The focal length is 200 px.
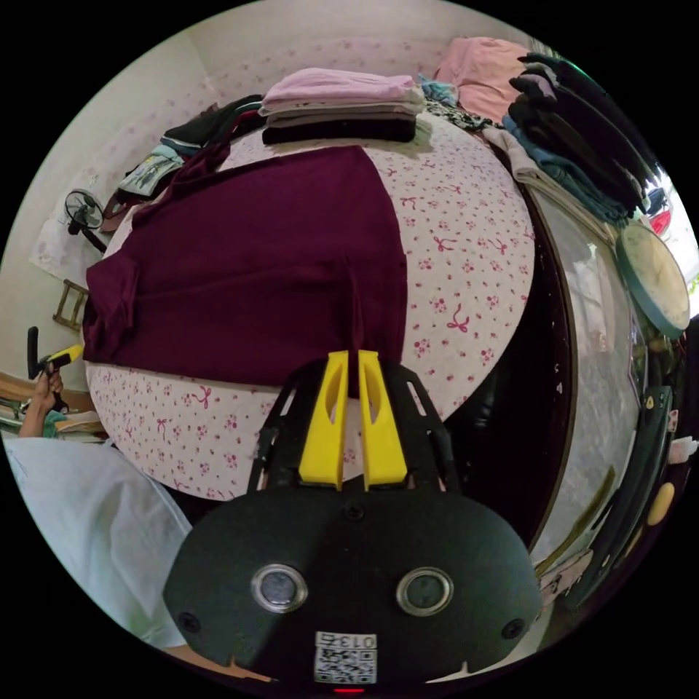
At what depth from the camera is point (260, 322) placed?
0.744ft

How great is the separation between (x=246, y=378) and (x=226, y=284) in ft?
0.430

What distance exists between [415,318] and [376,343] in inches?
2.23

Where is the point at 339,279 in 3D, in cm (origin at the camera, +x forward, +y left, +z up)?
(22.5, 1.3, 8.6)

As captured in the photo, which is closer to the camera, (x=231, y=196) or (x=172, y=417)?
(x=172, y=417)

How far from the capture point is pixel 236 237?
26.1 centimetres

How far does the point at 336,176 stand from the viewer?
27.4cm

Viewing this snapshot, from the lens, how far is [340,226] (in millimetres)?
248

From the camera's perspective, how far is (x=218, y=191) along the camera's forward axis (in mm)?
300

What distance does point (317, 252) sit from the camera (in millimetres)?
239

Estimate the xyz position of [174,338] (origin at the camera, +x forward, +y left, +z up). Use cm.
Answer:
(23.2, 26.0, 2.4)

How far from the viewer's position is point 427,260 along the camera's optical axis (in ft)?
0.780

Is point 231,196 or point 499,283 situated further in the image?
point 231,196

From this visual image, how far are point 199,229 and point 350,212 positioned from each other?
285 mm

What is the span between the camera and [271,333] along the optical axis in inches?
8.83

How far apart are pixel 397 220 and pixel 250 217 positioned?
0.238 metres

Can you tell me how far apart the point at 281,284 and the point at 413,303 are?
158 mm

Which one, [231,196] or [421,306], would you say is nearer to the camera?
[421,306]

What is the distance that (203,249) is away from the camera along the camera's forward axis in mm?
260

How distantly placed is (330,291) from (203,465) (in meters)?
0.280

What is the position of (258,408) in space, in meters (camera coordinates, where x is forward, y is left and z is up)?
(0.216, 0.106, -0.062)
